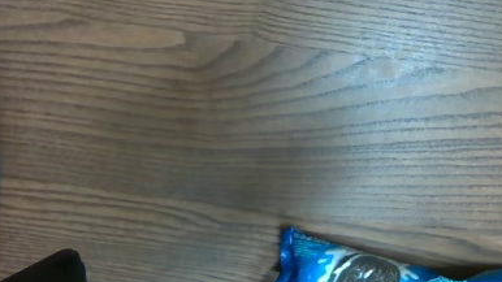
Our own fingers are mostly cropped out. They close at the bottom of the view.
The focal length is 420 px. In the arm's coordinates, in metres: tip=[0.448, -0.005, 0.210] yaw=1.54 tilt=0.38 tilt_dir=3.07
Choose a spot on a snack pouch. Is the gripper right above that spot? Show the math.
Snack pouch: at (336, 280)
Spot straight below the gripper: (296, 149)
Gap right in the image ≈ 0.028 m
Gap up in the image ≈ -0.082 m
Image right, in the arm's axes = (cos(yaw), sin(yaw)) = (cos(1.54), sin(1.54)) = (0.031, 1.000)
Image up, in the arm's axes = (-sin(yaw), cos(yaw)) = (-1.000, 0.031)
Move = gap right * image right + gap up * image up = 0.028 * (0.031, 1.000) + (-0.082) * (-1.000, 0.031) = (0.083, 0.025) m
New position = tip + move = (0.448, -0.005) + (0.083, 0.025) = (0.531, 0.020) m
Distance to move = sqrt(0.083^2 + 0.025^2) = 0.087 m
Lined up (within 0.02 m)? 0.087 >= 0.02, so no
